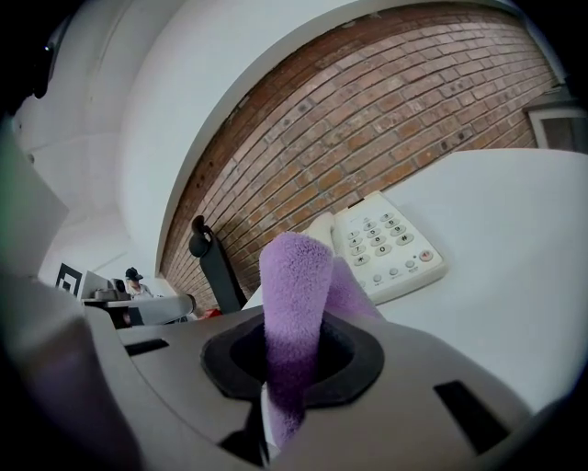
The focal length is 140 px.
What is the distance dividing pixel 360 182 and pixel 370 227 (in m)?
0.37

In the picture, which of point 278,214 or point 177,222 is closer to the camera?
point 278,214

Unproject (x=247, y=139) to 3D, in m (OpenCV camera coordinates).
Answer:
(-0.225, -0.446, 0.557)

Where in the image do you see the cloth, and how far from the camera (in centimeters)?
[296,304], 6.4 centimeters

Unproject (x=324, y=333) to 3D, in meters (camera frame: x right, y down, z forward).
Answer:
(0.016, 0.056, 0.067)

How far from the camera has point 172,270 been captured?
156.1cm

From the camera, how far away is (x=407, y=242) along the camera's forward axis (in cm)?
13.1

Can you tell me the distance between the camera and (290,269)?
0.07 m

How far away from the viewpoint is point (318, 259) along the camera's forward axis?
7.2 centimetres

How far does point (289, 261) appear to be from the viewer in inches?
2.77

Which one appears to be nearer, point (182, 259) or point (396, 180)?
point (396, 180)

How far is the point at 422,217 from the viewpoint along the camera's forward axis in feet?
0.67

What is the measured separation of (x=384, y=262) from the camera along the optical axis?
0.14 metres

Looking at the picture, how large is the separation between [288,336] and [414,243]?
15.4cm

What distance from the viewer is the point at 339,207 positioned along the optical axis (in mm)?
548

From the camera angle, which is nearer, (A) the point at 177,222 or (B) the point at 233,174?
(B) the point at 233,174

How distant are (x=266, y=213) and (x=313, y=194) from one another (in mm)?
254

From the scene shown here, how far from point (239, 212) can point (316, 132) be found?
54.9 cm
